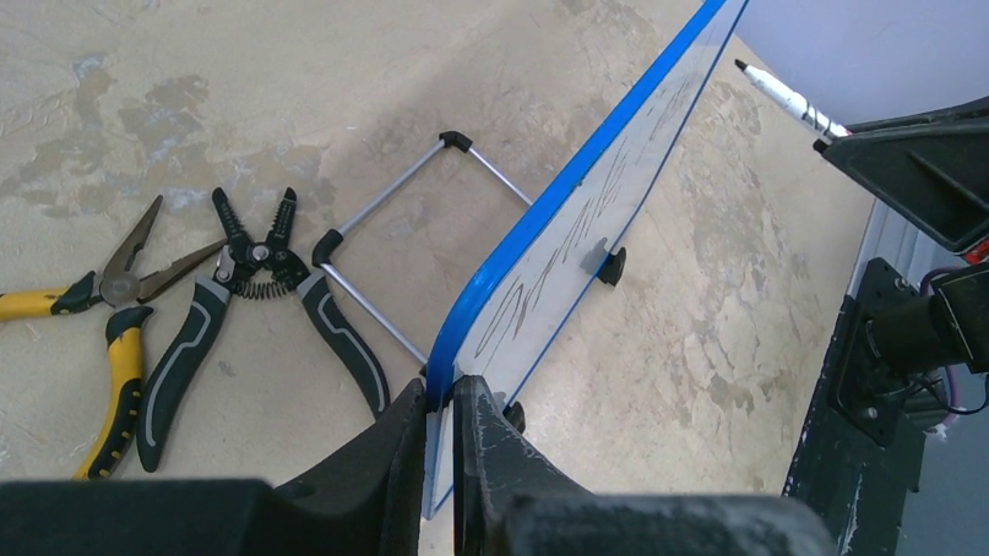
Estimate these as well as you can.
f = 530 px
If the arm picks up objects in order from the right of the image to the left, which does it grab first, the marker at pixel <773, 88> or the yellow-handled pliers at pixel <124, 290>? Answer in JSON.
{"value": "the marker"}
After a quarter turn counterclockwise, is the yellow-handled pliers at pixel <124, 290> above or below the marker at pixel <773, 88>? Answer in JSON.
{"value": "below"}
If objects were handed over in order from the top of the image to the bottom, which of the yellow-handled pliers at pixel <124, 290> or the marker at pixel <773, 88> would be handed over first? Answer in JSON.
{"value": "the marker"}
